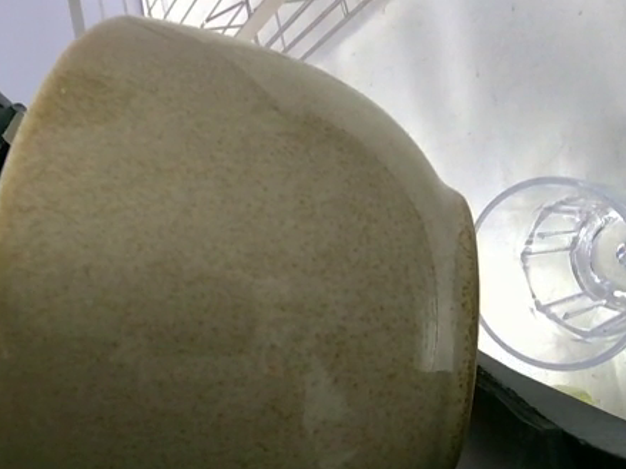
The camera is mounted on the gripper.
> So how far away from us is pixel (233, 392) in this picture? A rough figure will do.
around 7 centimeters
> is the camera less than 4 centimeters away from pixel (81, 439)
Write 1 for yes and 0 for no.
0
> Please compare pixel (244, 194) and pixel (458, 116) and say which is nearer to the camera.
pixel (244, 194)
